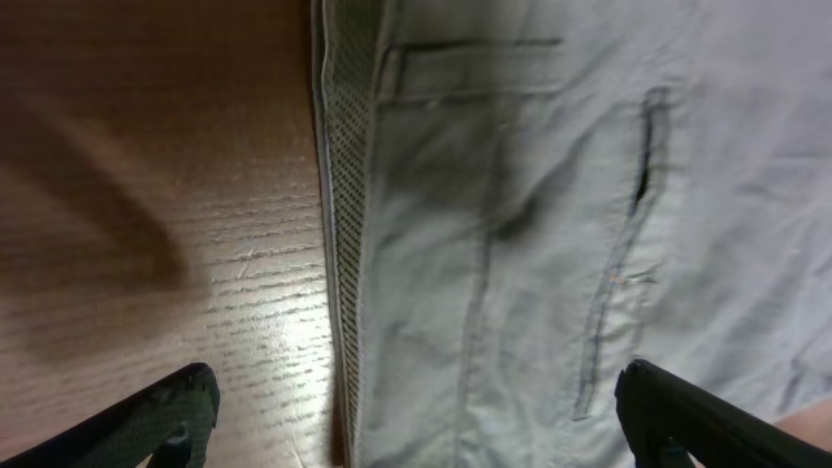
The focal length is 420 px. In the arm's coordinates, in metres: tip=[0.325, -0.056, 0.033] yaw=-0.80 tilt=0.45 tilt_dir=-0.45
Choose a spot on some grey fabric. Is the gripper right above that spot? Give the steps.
Grey fabric: pixel (550, 268)
Spot straight below the gripper: (364, 311)
Offset right in the picture ~ 0.067 m
Offset up in the picture ~ 0.005 m
Picture right, in the arm's axes = (cos(yaw), sin(yaw)) = (cos(-0.80), sin(-0.80)) = (0.697, -0.717)
Picture up, in the arm's axes = (-sin(yaw), cos(yaw)) = (0.717, 0.697)
Move = offset right * picture right + offset up * picture up = 0.067 * (0.697, -0.717) + 0.005 * (0.717, 0.697) = (0.050, -0.045) m
New position = tip + move = (0.325, -0.056) + (0.050, -0.045) = (0.375, -0.101) m
Length of the move = sqrt(0.050**2 + (-0.045)**2) = 0.067 m
Lined up (within 0.02 m)? 0.067 >= 0.02, so no
